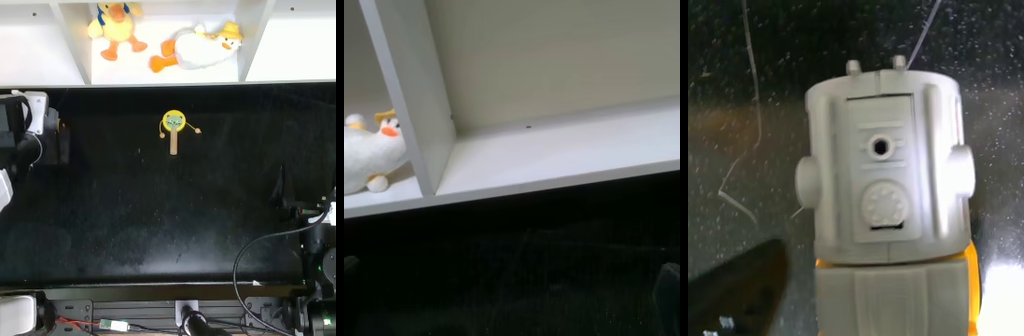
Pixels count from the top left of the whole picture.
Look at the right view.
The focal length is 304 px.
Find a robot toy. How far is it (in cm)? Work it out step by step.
Position in the image: (880, 187)
Endpoints: (800, 201), (971, 194)
Span in the image = sqrt((971 - 800)^2 + (201 - 194)^2) = 171 px
Actual span ≈ 4.6 cm
Distance from the camera = focal length * actual span / span in the image = 304 * 4.6 / 171 = 8.2 cm
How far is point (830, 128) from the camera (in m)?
0.079
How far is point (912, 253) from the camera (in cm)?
7.6
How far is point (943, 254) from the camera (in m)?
0.078
